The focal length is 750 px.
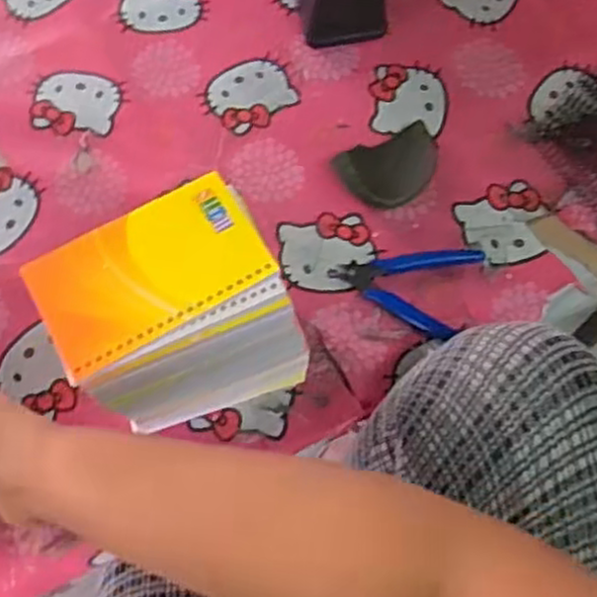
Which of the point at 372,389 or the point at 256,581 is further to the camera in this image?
the point at 372,389

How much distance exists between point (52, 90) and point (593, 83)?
1.623 feet

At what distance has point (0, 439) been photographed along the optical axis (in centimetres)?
39.2

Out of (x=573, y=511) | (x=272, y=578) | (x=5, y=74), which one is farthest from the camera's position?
(x=5, y=74)

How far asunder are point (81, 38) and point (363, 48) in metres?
0.272

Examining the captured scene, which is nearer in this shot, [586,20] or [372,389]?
[372,389]

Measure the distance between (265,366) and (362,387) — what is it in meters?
0.094

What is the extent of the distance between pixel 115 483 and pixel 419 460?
0.662 ft

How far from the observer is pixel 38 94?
0.678 meters

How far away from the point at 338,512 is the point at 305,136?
39.9 centimetres

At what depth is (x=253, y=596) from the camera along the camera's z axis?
36.0 centimetres

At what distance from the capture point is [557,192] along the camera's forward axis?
0.640 meters

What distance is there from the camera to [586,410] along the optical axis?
1.527 ft

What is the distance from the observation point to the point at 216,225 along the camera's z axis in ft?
1.448

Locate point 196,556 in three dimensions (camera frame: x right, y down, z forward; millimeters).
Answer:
(-50, 127, 371)

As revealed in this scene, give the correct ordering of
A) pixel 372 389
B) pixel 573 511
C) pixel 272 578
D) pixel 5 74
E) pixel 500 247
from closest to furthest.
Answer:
1. pixel 272 578
2. pixel 573 511
3. pixel 372 389
4. pixel 500 247
5. pixel 5 74

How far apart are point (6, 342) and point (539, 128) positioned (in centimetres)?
49.0

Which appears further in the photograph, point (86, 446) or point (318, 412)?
point (318, 412)

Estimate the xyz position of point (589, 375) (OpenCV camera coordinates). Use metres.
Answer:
(0.181, 0.047, 0.479)

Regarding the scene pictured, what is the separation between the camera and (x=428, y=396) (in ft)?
1.646

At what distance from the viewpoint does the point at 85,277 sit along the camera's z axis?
1.398ft

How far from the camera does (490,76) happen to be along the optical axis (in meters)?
0.690

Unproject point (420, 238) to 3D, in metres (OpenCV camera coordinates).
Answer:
(0.101, -0.050, 0.628)
